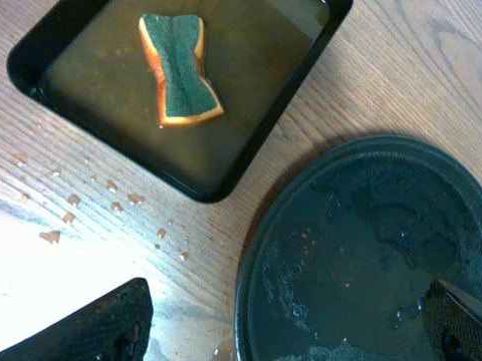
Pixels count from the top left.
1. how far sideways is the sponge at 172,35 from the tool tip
Something like 9.7 cm left.
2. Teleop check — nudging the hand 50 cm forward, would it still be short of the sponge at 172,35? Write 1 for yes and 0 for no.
0
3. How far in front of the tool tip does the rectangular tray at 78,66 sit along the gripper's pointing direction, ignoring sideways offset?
Around 21.7 cm to go.
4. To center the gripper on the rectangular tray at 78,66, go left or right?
Easy: left.
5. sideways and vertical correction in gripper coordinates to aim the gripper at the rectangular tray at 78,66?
Go 17.7 cm left and 3.9 cm up.
